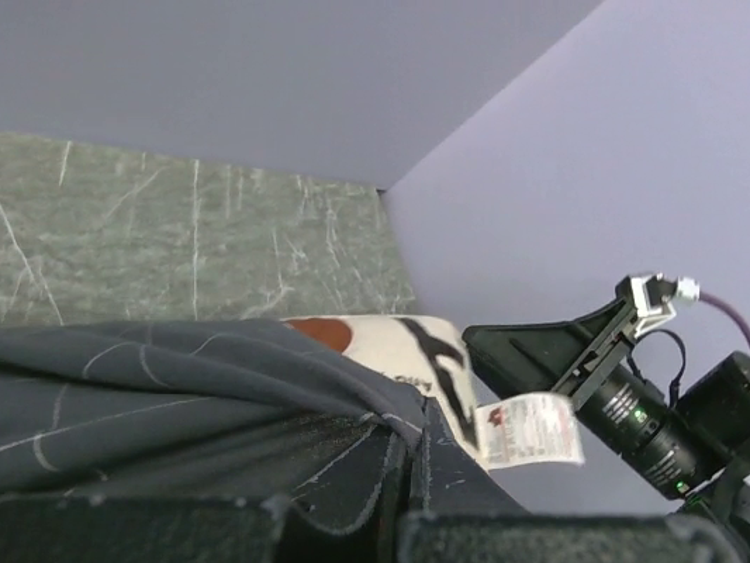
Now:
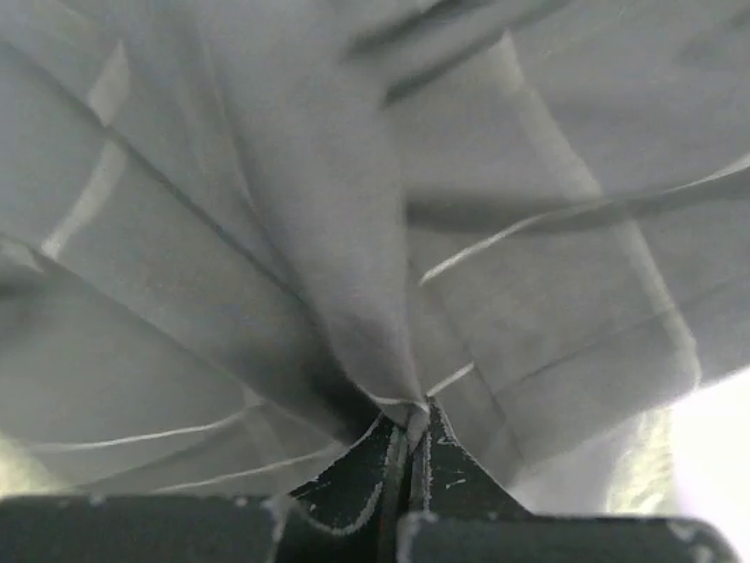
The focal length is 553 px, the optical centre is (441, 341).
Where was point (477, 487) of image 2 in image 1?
on the gripper
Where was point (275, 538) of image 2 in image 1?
on the gripper
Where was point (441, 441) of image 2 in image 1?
on the gripper
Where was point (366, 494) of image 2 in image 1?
on the gripper
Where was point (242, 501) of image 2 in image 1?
on the gripper
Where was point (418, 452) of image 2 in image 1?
on the gripper
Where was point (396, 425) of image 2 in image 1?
on the gripper
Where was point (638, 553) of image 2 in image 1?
on the gripper
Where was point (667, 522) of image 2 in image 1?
on the gripper
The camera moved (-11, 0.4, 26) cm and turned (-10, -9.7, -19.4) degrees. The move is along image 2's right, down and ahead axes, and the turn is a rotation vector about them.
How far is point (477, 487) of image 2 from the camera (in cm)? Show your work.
Match in image 1: it moves with the camera, so can't triangulate
Depth by eye ≈ 8.5 cm
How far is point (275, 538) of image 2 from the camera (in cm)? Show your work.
Match in image 1: it moves with the camera, so can't triangulate
Depth by eye ≈ 3.6 cm
